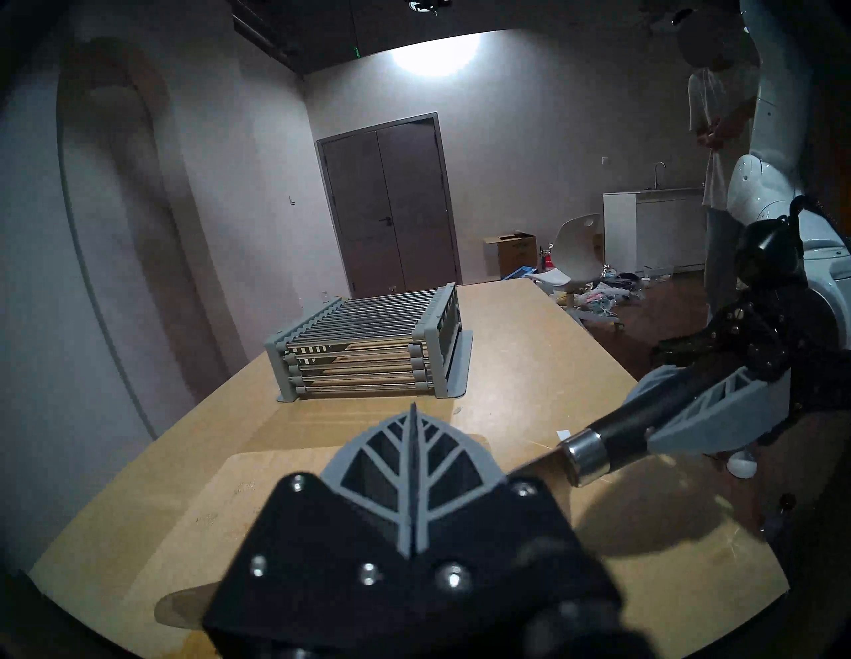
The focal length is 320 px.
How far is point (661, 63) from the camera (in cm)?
316.1
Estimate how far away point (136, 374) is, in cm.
135.6
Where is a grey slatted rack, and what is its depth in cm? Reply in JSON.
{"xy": [397, 344], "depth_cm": 36.7}
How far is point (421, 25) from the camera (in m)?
3.393
